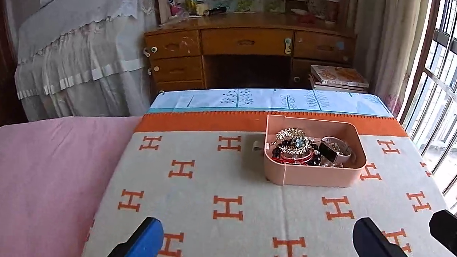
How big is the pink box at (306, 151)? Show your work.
Physical size ≈ 18.6 cm
Edge pixels: (265, 148), (366, 157)
Apparent size = √((366 − 265)² + (157 − 148)²) = 101 px
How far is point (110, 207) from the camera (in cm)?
32.4
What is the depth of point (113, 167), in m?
0.56
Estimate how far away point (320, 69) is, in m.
0.97
